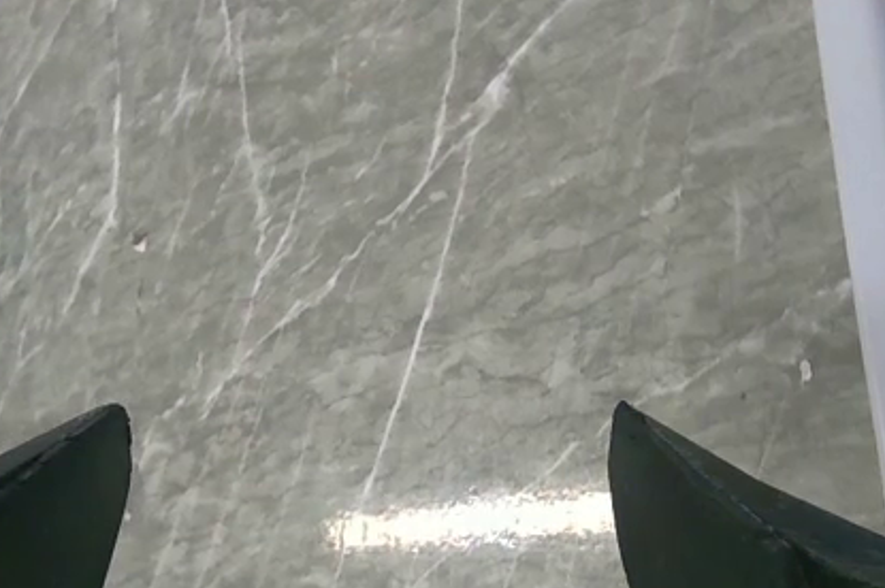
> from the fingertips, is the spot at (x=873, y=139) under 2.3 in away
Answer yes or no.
No.
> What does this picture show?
It shows a glossy grey marble-patterned surface seen from above between two dark gripper fingers, with a pale strip along the right side.
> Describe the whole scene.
A grey, marble-patterned surface with white veins fills most of the view, with a bright reflection of light near the bottom. Two dark gripper fingers reach in from the lower left and lower right corners, with nothing between them. A pale, whitish-lavender strip runs along the right edge, and a couple of tiny light specks are on the surface.
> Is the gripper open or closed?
It is open.
